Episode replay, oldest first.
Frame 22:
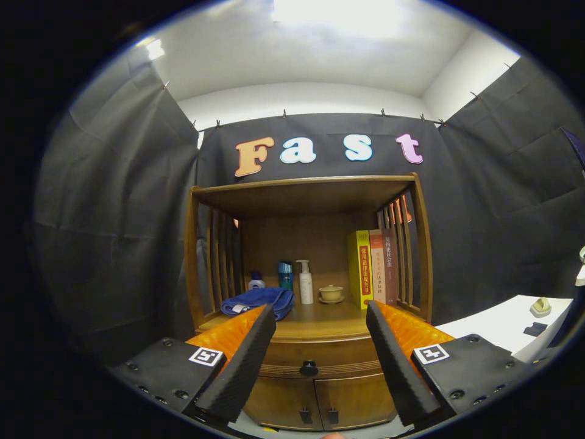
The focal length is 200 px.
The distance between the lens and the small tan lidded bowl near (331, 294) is 0.644 m.
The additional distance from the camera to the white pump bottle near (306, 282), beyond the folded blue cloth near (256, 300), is 0.165 m.
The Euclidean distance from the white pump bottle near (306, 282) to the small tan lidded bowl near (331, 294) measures 0.106 m.
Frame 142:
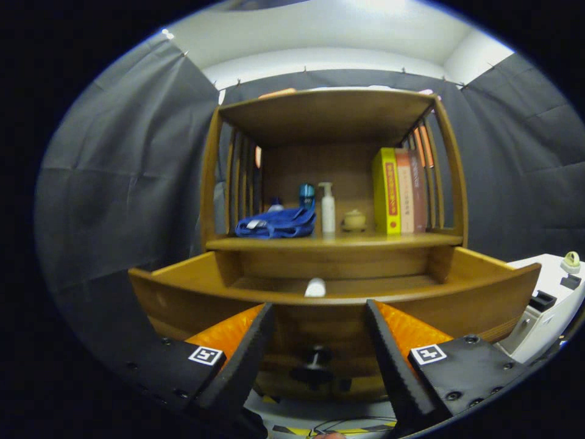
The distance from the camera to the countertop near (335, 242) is 0.395 m.
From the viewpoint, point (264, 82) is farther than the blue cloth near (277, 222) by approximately 0.991 m.
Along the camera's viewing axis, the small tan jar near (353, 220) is 0.623 m out.
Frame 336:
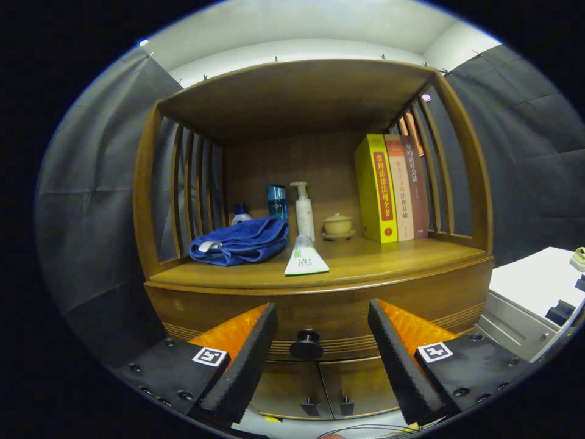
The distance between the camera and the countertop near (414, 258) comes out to 0.232 m.
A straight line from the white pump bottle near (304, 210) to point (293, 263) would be 0.271 m long.
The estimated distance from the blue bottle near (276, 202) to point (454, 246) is 0.421 m.
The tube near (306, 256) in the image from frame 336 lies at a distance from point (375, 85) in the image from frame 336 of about 0.402 m.
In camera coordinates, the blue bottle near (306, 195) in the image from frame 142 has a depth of 0.679 m.
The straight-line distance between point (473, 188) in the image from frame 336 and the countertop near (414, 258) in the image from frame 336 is 0.161 m.
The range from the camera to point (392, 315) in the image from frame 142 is 0.108 m.
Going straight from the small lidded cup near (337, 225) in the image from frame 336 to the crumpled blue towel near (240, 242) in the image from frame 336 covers 0.242 m.
